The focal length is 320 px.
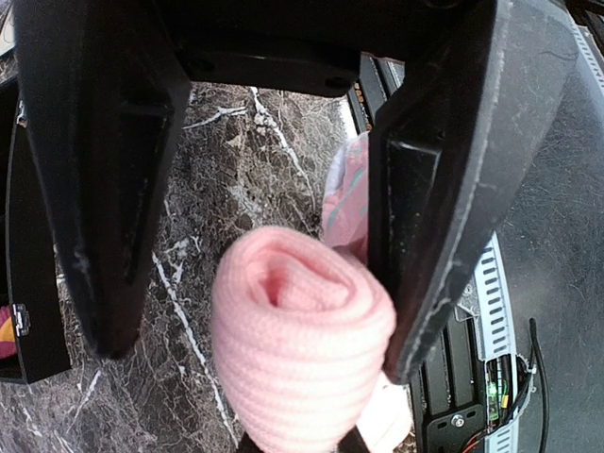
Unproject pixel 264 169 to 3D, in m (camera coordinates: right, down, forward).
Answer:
(-0.029, -0.057, 0.315)

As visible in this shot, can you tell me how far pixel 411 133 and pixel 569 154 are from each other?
414 mm

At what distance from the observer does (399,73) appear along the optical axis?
1.066ft

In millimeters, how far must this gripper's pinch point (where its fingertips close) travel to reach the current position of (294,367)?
54

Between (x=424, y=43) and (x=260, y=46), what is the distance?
0.042 meters

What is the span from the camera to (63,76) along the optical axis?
0.034 meters

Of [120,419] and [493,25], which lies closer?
[493,25]

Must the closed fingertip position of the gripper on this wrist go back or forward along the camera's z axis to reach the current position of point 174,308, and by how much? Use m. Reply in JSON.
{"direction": "forward", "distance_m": 0.204}

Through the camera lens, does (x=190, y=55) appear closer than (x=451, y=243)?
No

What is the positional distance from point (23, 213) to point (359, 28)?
35.8 centimetres

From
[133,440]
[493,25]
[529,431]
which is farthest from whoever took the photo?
[529,431]

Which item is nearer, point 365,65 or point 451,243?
point 451,243

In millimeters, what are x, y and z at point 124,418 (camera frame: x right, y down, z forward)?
(-186, 208, 277)

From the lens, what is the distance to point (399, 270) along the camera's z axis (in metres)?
0.072

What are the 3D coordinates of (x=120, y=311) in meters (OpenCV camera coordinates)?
(-0.037, 0.018, 0.061)

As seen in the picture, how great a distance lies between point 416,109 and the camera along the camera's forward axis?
6.9cm

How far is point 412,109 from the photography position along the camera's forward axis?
7.0cm

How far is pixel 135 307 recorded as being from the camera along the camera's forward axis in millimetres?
70

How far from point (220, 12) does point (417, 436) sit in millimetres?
356

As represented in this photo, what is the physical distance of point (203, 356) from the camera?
289mm

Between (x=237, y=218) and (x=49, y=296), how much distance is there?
0.233 m

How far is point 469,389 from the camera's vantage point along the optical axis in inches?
11.01

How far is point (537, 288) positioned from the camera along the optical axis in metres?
0.290

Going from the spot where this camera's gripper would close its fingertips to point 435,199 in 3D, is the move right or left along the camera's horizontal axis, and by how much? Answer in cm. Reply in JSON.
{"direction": "right", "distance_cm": 2.3}

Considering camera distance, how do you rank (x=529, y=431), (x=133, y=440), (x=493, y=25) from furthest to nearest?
(x=529, y=431) > (x=133, y=440) > (x=493, y=25)

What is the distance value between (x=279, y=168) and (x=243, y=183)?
3.9 centimetres

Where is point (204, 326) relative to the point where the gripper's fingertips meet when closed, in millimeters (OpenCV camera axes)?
(-89, 40, 201)
